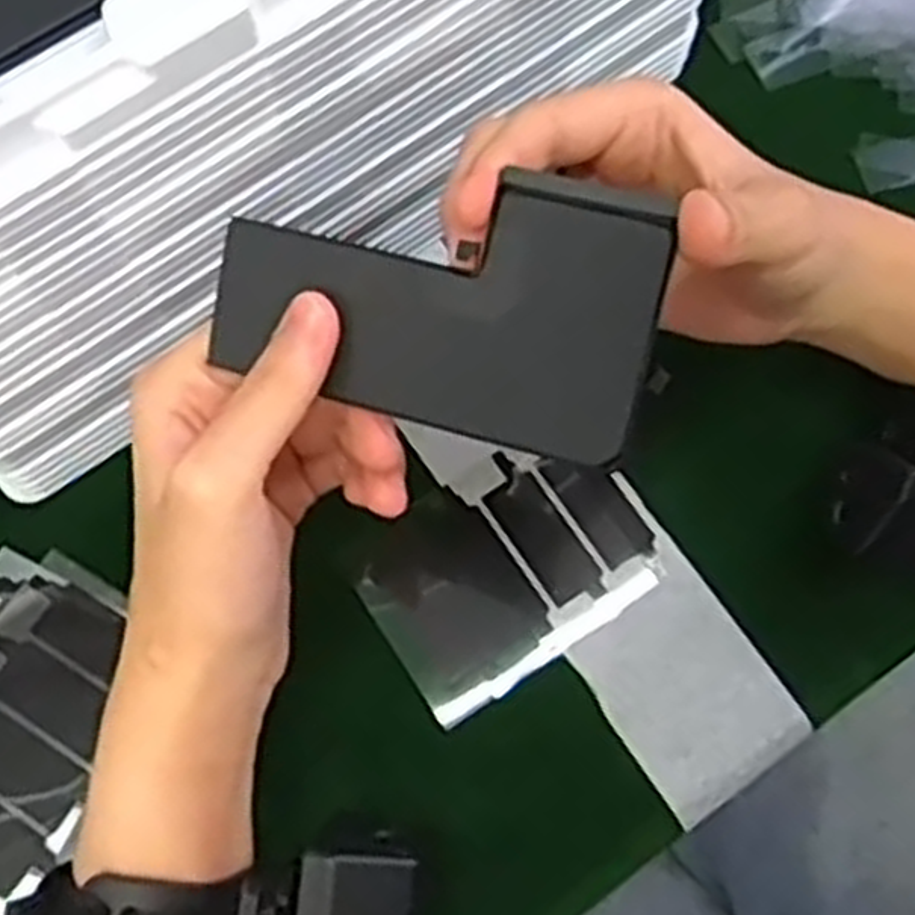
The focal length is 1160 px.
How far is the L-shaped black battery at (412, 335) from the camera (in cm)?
27.5
